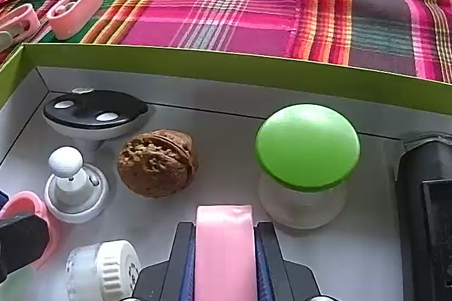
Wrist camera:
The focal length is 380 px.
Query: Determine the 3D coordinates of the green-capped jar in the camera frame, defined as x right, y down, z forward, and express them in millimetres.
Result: [26, 3, 114]
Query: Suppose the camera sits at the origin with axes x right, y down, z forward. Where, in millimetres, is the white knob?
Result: [-54, 17, 131]
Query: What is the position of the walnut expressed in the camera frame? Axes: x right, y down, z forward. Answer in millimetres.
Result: [-21, 7, 128]
